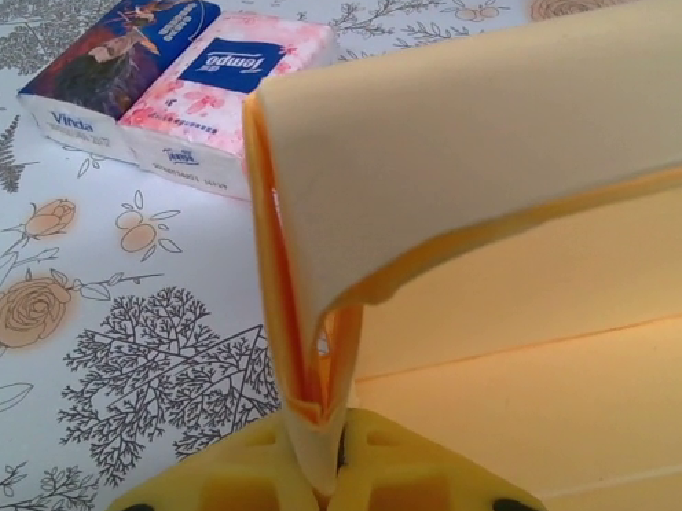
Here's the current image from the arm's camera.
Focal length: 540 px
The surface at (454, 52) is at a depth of 66mm.
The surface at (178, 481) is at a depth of 68mm.
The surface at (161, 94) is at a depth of 187mm.
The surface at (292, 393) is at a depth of 67mm.
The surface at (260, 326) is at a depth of 163mm.
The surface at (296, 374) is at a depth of 66mm.
